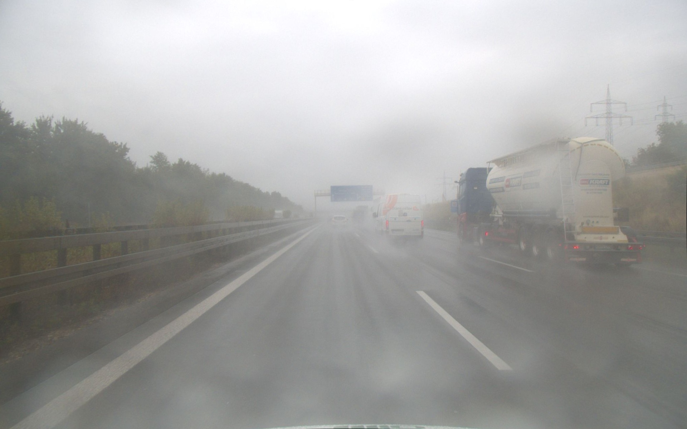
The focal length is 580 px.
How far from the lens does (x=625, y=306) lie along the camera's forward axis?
16.0 metres

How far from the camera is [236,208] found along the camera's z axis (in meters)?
25.6

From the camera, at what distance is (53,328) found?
300 inches

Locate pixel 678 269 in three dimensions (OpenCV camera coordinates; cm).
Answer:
(901, 153, 1578)

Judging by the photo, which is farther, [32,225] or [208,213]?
[208,213]

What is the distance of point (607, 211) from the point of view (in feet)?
49.8

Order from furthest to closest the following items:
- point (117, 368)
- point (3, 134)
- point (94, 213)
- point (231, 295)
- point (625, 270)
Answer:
point (3, 134), point (94, 213), point (625, 270), point (231, 295), point (117, 368)

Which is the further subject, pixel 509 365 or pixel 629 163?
pixel 629 163

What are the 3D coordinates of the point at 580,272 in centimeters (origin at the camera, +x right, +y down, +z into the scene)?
(653, 167, 1634)

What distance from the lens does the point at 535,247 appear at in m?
16.9

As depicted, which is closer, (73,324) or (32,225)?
(73,324)

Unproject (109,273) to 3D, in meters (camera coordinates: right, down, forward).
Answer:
(-4.02, 1.00, 9.70)

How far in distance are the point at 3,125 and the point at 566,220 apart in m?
50.3

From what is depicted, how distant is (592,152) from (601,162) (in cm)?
147

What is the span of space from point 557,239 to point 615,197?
1.94 meters

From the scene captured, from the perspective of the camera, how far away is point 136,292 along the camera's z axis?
1063 centimetres

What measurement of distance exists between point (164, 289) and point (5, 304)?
5.39 meters

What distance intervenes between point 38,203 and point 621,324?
15559mm

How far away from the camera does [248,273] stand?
14711mm

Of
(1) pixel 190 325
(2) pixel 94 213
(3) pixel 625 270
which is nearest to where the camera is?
(1) pixel 190 325

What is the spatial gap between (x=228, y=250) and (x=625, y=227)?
41.0 ft

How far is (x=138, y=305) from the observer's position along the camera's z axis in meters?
10.00

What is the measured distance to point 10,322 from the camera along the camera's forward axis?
776cm
